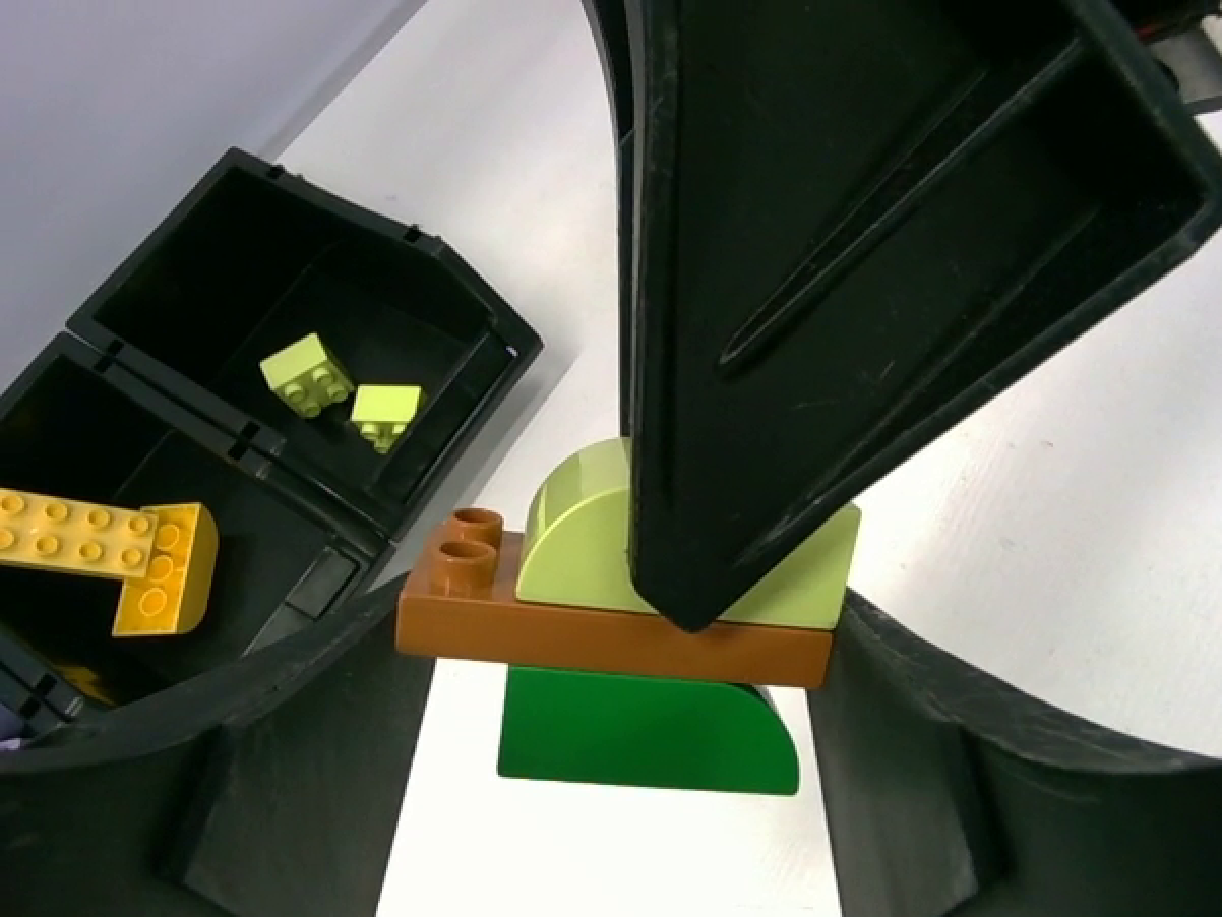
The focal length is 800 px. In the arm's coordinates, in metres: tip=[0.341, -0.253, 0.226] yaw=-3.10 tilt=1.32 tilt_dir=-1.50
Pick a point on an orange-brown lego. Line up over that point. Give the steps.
Orange-brown lego: at (458, 608)
Spot straight below the gripper: (613, 590)
Error right in the image ≈ -0.015 m
Error up in the image ≈ -0.015 m
Image right, in the arm's axes = (cos(yaw), sin(yaw)) = (cos(-3.10), sin(-3.10)) = (-0.999, -0.042)
Image up, in the arm's axes = (-sin(yaw), cos(yaw)) = (0.042, -0.999)
Move = error right × image right + error up × image up = -0.015 × (-0.999, -0.042) + (-0.015) × (0.042, -0.999) = (0.014, 0.016) m
Target = tip + move = (0.341, -0.253) + (0.014, 0.016) = (0.355, -0.237) m
Distance to move = √(0.014² + 0.016²) = 0.021 m
Lined up before the move (within 0.02 m)? 0.021 ≥ 0.02, so no
